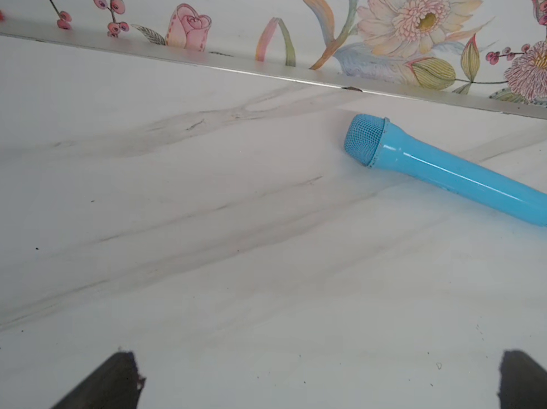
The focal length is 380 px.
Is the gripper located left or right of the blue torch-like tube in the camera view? Left.
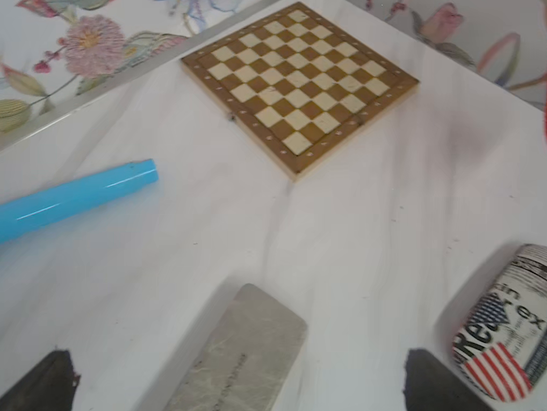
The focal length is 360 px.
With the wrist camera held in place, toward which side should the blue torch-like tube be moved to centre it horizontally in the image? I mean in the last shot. Right.
